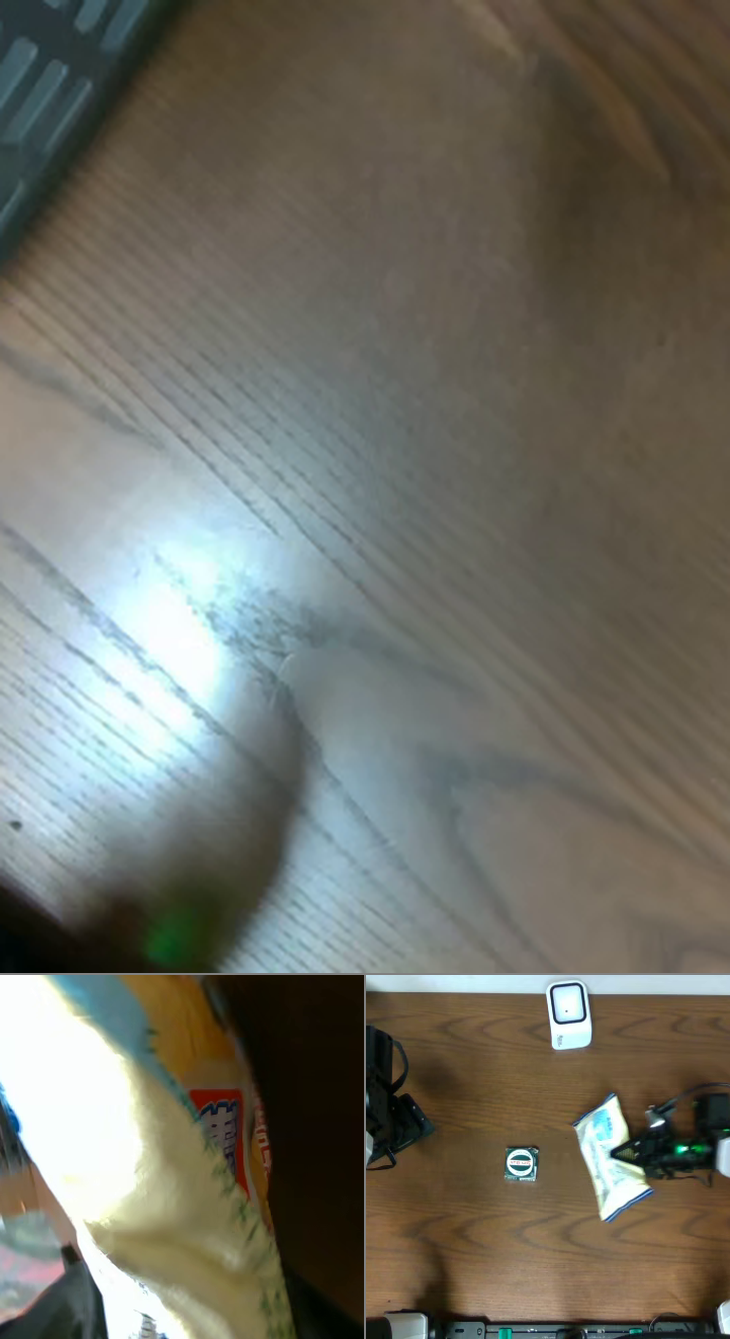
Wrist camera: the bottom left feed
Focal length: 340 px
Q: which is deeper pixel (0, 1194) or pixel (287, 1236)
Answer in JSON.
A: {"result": "pixel (0, 1194)"}
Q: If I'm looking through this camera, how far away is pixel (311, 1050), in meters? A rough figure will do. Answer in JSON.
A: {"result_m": 0.11}
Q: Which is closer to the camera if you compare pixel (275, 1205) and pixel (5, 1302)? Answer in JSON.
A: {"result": "pixel (275, 1205)"}
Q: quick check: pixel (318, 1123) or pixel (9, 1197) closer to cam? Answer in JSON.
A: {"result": "pixel (318, 1123)"}
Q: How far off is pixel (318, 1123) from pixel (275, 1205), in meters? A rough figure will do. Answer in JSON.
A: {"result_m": 0.04}
